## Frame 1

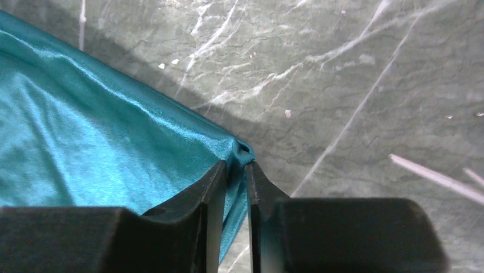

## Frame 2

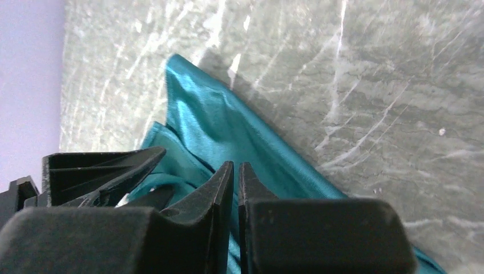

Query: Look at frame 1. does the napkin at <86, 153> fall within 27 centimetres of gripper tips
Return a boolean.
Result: true
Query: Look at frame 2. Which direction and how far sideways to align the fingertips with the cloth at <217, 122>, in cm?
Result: 2.0 centimetres left
